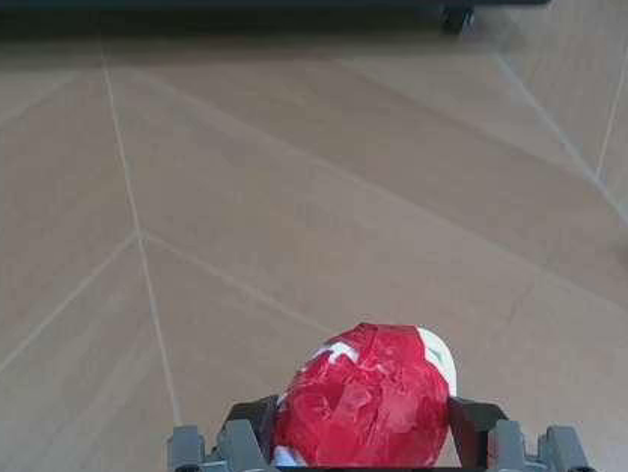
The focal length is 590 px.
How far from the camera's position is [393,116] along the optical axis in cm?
55.3

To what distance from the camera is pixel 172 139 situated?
0.471 meters

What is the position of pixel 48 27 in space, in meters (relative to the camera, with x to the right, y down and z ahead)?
(-0.224, -0.175, 0.521)

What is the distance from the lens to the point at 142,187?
0.431 m

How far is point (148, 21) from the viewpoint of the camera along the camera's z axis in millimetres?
559

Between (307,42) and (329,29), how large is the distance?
3.9 cm

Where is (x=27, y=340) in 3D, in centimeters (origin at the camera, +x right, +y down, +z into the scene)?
(-16.3, 6.0, 33.8)

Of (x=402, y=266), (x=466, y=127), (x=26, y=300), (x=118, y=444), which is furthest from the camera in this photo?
(x=466, y=127)

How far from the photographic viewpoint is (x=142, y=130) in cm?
46.9

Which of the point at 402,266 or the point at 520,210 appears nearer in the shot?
the point at 402,266

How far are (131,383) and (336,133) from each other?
0.282m

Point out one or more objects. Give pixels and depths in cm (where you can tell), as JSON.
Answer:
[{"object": "wooden floor", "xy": [42, 248], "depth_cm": 38.0}, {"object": "crumpled red scrap", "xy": [360, 397]}]

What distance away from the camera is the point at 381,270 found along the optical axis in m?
0.427

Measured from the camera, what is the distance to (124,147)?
1.486 ft

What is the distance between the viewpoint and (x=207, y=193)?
1.449ft

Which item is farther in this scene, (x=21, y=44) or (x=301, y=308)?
(x=21, y=44)

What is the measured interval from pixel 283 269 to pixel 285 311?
0.115 ft

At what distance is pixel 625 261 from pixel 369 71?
29.6 cm
